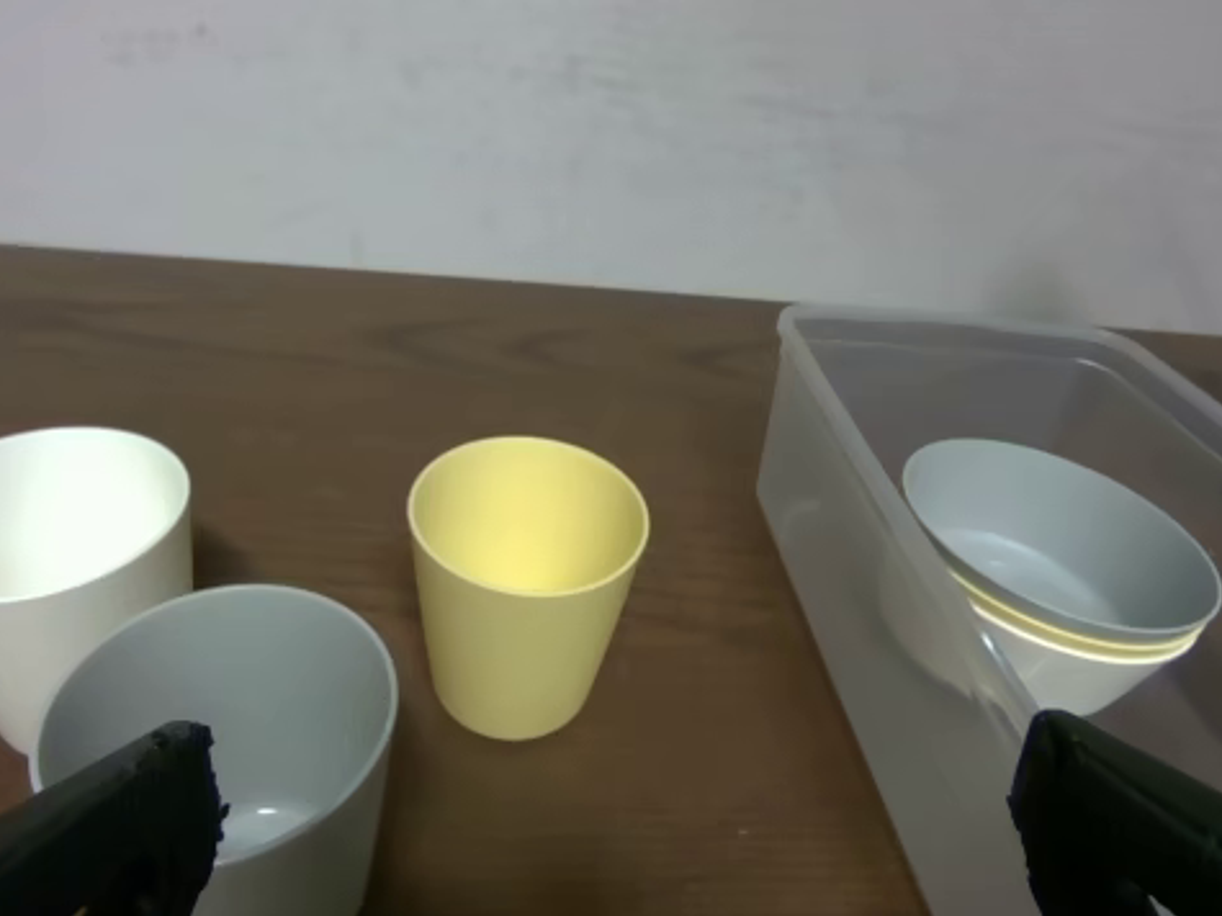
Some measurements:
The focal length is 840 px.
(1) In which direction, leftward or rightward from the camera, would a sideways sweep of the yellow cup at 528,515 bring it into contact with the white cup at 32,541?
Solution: leftward
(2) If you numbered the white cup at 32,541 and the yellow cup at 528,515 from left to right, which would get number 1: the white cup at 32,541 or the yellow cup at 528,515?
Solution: the white cup
